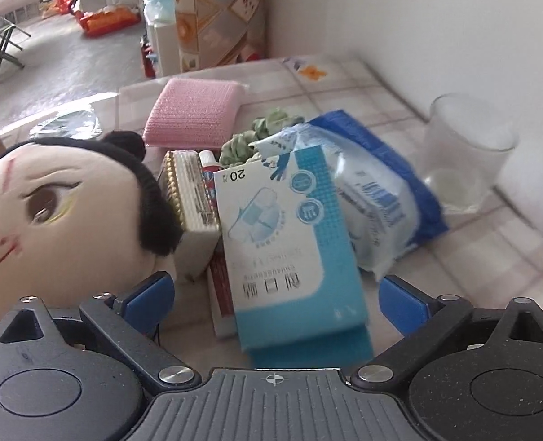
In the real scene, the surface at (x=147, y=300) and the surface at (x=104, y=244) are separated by 1.6 in, point to point.
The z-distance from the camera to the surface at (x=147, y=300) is 4.2 in.
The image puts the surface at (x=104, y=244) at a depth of 5.2 in.
